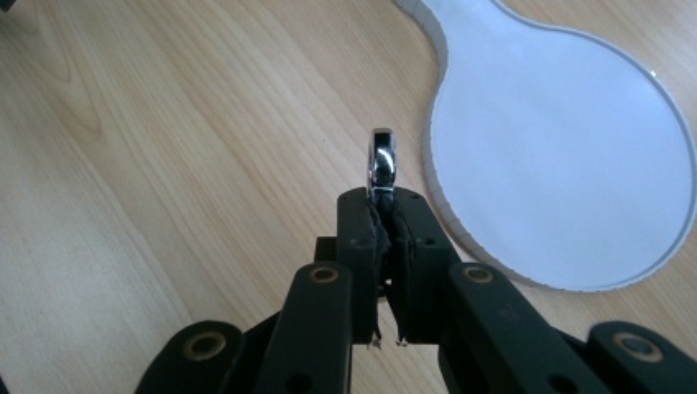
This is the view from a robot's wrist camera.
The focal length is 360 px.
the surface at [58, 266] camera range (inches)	7.5
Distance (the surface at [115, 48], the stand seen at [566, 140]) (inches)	11.2
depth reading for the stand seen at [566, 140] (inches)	8.6
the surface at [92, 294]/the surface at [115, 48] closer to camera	surface at [92, 294]
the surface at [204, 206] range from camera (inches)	8.0
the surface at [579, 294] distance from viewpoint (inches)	8.2
